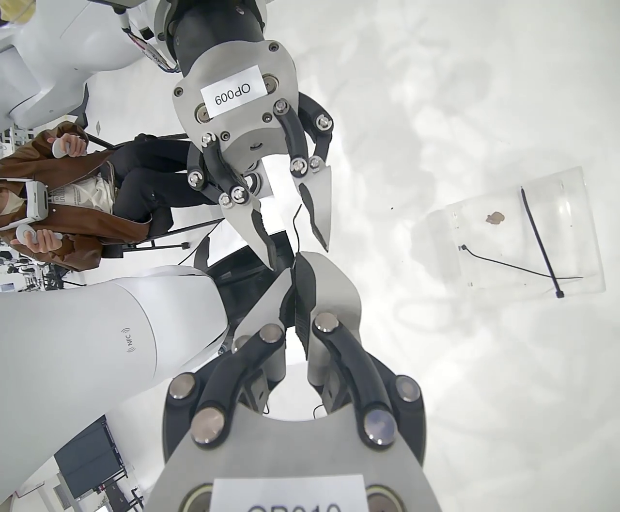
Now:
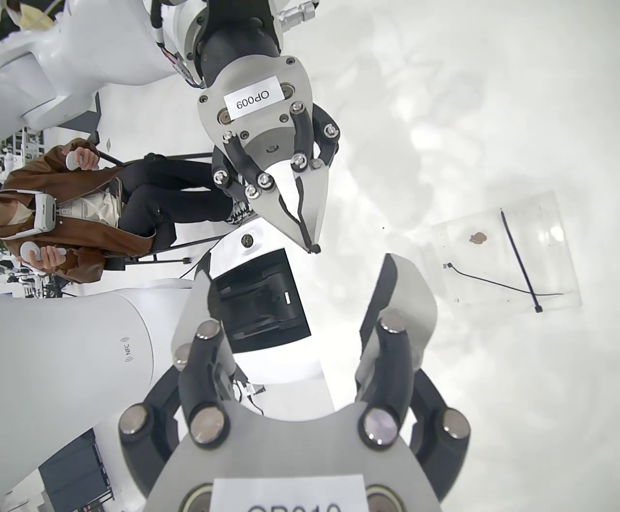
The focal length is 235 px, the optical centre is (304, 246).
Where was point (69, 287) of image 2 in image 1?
[69, 276]
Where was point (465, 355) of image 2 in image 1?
[477, 340]
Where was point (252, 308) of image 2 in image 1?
[253, 292]
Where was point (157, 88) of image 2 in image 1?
[145, 65]
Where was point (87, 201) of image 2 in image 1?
[79, 187]
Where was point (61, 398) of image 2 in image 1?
[64, 393]
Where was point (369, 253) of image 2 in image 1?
[377, 235]
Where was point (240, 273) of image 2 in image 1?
[241, 257]
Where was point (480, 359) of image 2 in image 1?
[492, 344]
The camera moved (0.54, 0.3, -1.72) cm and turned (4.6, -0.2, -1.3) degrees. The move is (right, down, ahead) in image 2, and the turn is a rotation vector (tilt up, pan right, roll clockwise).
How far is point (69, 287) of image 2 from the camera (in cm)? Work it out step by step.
Match in image 1: (69, 276)
Lens distortion: too large to triangulate
Depth by eye ≈ 230.6 cm
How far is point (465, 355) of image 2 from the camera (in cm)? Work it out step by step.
Match in image 1: (477, 340)
Lens distortion: too large to triangulate
Depth by eye ≈ 24.2 cm
